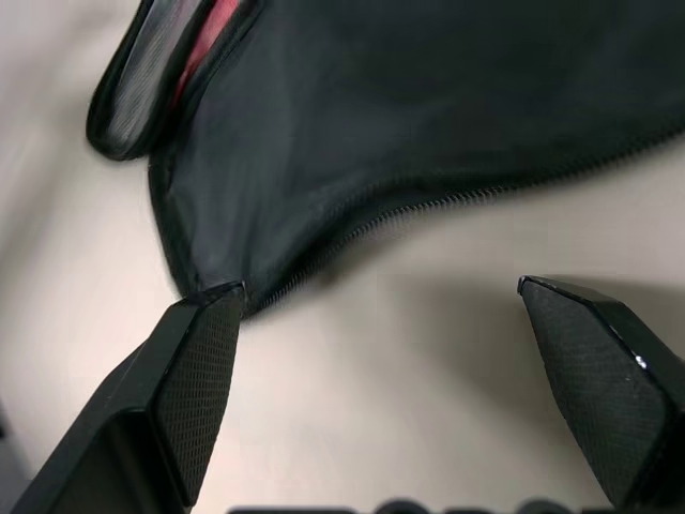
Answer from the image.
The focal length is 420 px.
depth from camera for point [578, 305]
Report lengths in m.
Estimated at 0.078 m.
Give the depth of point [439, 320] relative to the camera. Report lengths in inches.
About 4.4 in from the camera.
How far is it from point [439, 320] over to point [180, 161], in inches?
I get 6.4 in.
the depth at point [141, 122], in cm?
Its depth is about 22.4 cm.
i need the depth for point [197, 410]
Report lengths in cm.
Looks like 7.2 cm.
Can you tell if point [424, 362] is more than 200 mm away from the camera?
no
